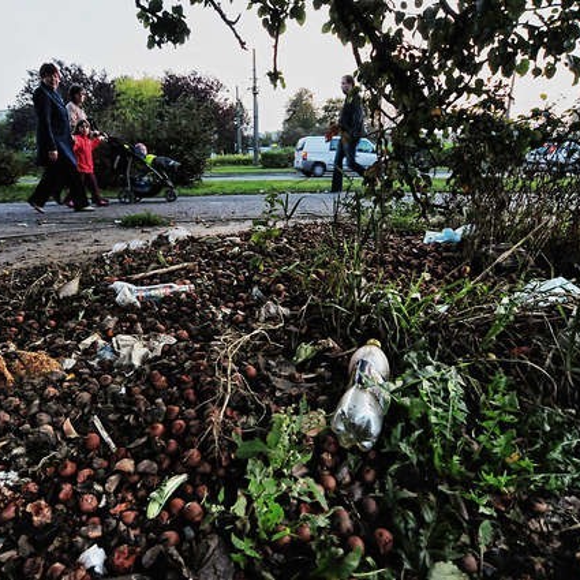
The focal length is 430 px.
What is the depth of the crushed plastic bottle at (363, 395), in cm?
128.2
